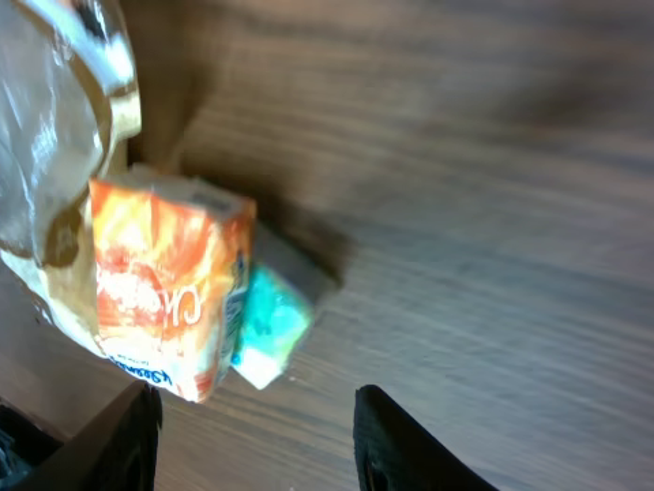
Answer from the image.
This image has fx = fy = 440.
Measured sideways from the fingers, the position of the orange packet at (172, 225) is 3.0 centimetres to the left.
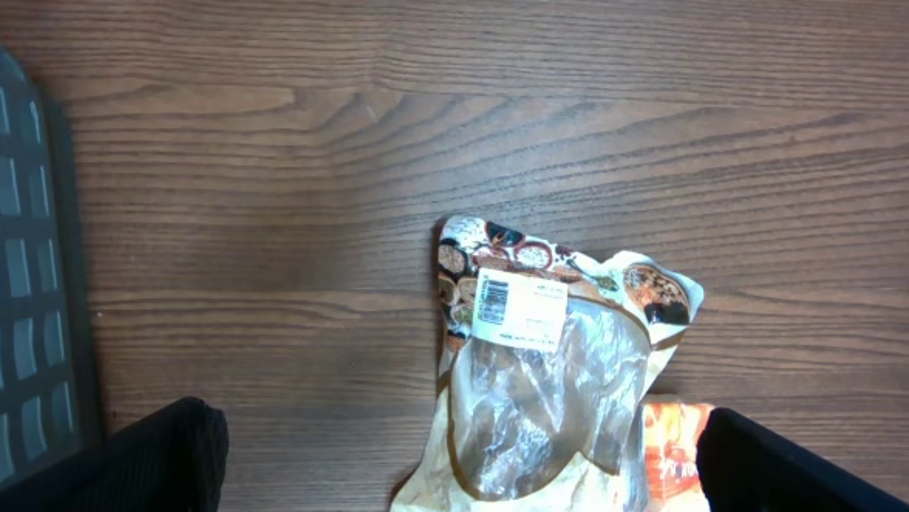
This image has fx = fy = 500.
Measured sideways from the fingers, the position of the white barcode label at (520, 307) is 3.4 centimetres to the right.
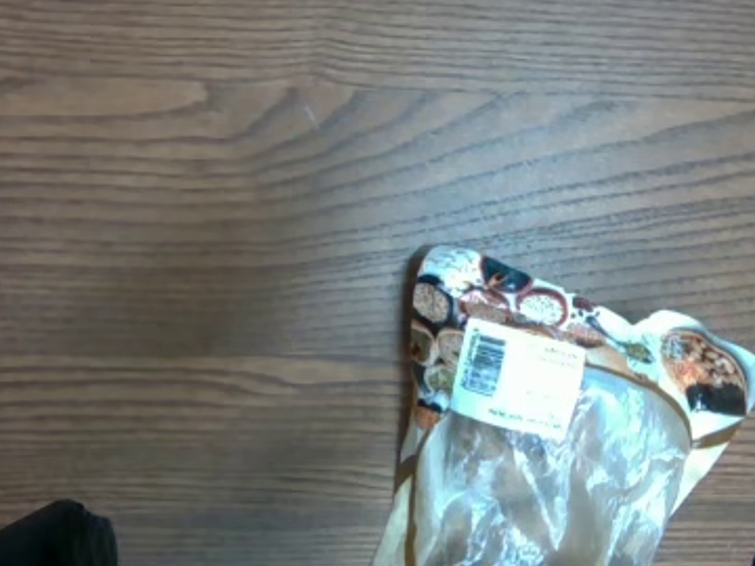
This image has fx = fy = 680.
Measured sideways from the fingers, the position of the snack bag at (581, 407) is 6.1 centimetres to the right.
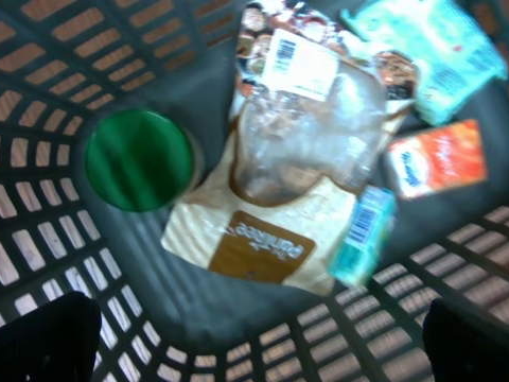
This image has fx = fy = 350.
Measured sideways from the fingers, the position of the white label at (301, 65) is 3.1 centimetres to the right.
